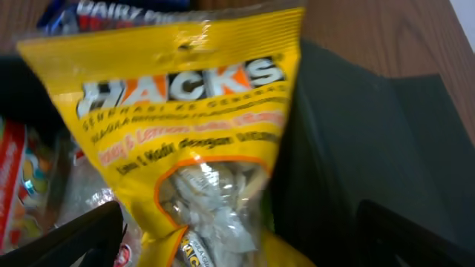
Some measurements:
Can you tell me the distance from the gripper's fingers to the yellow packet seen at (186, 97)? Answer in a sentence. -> Distance from the claw tips to the yellow packet seen at (186, 97) is estimated at 5.4 centimeters.
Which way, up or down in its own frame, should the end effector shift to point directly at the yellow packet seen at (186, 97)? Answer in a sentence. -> In the gripper frame, the vertical direction toward the yellow packet seen at (186, 97) is up.
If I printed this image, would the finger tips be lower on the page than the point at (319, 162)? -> Yes.
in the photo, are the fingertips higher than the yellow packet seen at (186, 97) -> No.
